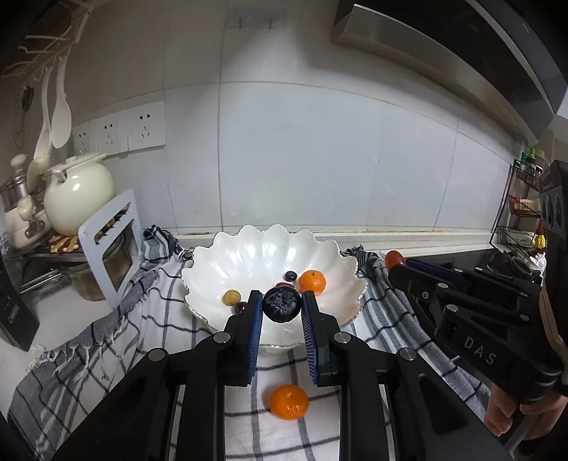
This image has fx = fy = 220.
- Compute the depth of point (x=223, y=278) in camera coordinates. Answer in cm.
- approximately 37.2 centimetres
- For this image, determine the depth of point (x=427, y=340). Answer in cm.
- approximately 23.8 centimetres
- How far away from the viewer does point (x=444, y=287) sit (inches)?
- approximately 3.9 inches
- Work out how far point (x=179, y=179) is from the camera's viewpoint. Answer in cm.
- approximately 39.2 centimetres
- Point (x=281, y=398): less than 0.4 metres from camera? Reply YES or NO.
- YES
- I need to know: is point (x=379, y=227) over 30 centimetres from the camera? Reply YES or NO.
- YES
